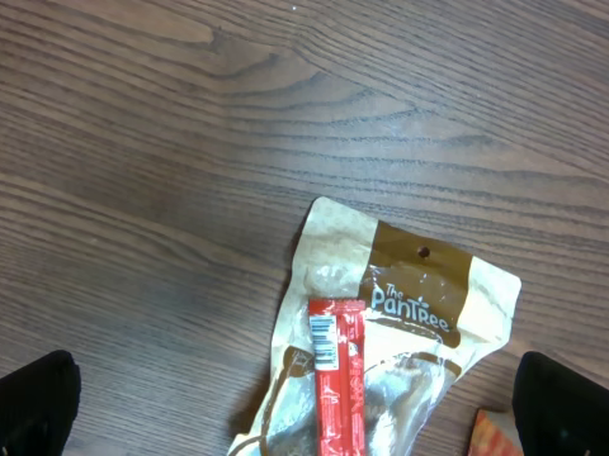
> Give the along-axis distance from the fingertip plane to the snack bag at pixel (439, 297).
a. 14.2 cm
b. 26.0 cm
a
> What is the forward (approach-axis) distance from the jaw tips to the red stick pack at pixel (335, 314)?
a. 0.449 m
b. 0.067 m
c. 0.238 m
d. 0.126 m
d
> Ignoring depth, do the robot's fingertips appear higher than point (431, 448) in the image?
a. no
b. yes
b
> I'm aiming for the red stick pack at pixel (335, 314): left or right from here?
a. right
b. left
a
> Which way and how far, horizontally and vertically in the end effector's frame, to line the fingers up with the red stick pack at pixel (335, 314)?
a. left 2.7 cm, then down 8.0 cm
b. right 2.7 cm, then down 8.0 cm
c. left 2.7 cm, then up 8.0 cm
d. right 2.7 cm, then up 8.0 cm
b
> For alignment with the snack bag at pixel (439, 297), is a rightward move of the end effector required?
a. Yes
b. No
a
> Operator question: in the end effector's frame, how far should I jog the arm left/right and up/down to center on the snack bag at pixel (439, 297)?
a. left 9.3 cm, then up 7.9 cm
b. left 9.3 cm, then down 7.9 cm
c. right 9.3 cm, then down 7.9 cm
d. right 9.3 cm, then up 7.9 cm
c
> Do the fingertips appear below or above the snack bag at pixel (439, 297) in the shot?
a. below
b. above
a
